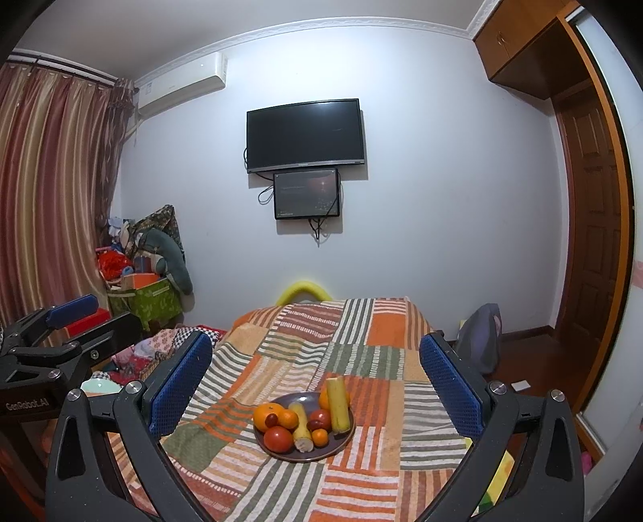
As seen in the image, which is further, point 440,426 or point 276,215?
point 276,215

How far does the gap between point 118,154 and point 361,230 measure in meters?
2.148

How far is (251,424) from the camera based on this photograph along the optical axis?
41.3 centimetres

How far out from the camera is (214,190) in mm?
1564

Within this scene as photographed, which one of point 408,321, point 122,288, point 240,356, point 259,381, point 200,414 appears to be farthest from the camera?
point 122,288

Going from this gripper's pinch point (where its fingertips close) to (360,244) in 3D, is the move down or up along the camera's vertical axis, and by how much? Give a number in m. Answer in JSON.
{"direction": "up", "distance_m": 0.168}

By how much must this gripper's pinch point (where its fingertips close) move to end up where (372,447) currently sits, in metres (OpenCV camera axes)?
(0.102, 0.285, 0.216)

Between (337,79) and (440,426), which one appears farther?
(337,79)

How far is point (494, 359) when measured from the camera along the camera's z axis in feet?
3.864

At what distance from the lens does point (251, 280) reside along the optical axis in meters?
1.648

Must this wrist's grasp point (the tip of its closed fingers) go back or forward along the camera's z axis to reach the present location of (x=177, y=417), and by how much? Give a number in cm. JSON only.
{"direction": "back", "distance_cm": 5.6}

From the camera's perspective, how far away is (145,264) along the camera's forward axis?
1436 mm

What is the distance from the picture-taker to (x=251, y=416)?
43.6cm

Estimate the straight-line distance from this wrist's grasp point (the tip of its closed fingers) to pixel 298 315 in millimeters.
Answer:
709

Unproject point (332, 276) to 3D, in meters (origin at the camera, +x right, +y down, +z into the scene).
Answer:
(0.112, 0.065, 1.566)

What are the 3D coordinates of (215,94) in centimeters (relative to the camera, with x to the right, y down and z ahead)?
(-73.7, -128.1, 142.2)

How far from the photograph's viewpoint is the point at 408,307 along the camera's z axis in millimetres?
850

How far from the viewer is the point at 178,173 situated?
157.5 cm

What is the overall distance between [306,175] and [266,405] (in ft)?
4.129

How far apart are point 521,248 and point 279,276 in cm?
174.7

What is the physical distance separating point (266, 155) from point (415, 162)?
0.918 m

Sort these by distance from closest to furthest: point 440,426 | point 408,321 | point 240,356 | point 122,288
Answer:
point 440,426 < point 240,356 < point 408,321 < point 122,288

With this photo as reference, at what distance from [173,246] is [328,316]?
1315 mm

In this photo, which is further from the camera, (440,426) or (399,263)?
(399,263)

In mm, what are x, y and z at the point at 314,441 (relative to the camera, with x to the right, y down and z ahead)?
(0, 302, 351)

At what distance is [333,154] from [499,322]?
57.20 inches

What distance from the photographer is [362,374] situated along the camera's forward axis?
576mm
